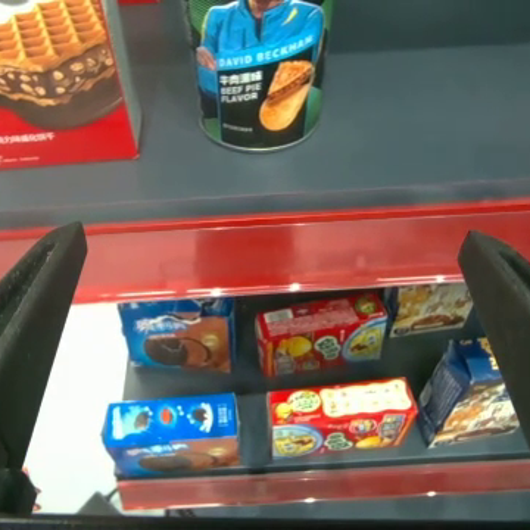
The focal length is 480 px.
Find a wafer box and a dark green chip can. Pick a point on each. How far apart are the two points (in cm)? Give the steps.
Wafer box: at (22, 74), depth: about 20.7 cm
Dark green chip can: at (261, 74), depth: about 21.6 cm
Gap across the image: about 10.4 cm
Depth gap = 21.6 - 20.7 = 0.9 cm
Total distance = sqrt(gap across the image^2 + depth gap^2) = sqrt(10.4^2 + 0.9^2) = 10.4 cm
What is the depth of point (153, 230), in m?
0.223
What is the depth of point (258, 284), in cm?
24.0
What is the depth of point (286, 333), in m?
0.528
